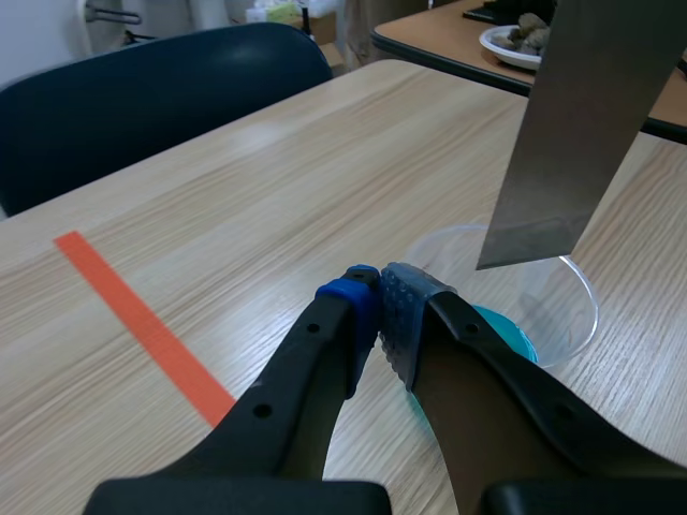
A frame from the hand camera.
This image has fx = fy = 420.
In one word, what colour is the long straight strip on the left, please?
Orange
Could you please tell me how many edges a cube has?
A cube has twelve edges.
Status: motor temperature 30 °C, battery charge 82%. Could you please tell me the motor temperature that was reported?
The reported motor temperature is 30 °C.
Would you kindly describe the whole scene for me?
Two dark gripper fingers with blue tips reach over a light wood-grain table, near a clear round container and something teal. An orange strip lies on the left, and a flat grey metal piece comes down from the upper right. A dark chair back and another table with a white dish on it can be seen behind.
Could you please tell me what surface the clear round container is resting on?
It is resting on a table with a light wood-grain top.
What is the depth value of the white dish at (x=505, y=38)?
0.672m
